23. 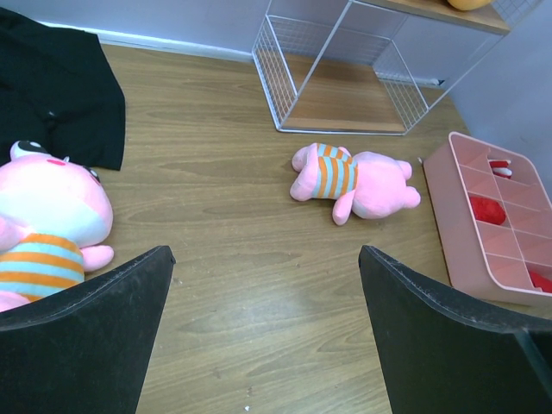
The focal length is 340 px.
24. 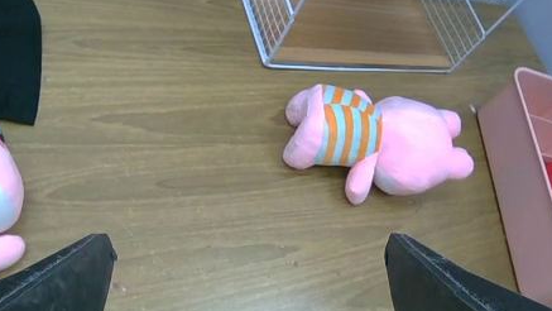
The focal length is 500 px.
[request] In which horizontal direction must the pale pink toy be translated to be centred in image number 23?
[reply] Right.
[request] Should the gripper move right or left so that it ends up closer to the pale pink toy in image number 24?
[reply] Right.
